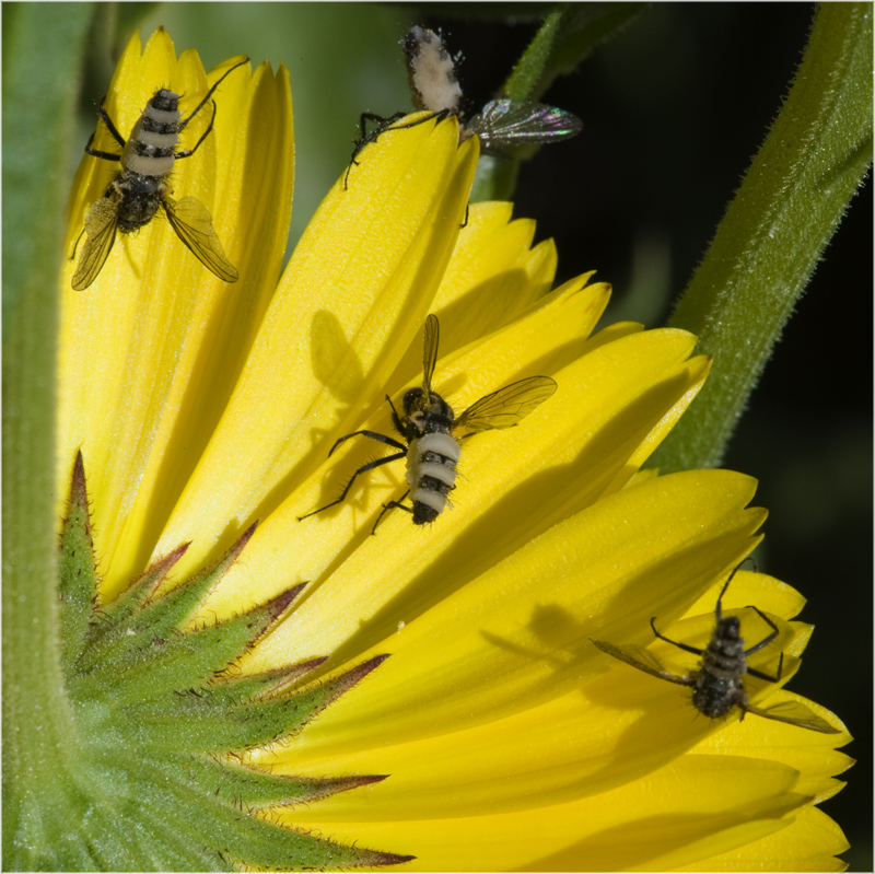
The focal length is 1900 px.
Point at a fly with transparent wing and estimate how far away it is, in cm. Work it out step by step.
Location: (439, 434)
Endpoints: (299, 517), (548, 377)
Apparent span = sqrt((548 - 299)^2 + (517 - 377)^2) = 286 px
Physical span: about 1.1 cm
Distance = focal length * physical span / apparent span = 1900 * 1.1 / 286 = 7.3 cm
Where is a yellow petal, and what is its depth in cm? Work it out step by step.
Location: (162, 333)
Endpoints: (105, 586), (236, 70)
Apparent span = sqrt((236 - 105)^2 + (586 - 70)^2) = 532 px
Physical span: about 2.0 cm
Distance = focal length * physical span / apparent span = 1900 * 2.0 / 532 = 7.1 cm
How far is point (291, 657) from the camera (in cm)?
7.1
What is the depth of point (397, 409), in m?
0.071
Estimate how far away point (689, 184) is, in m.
0.093
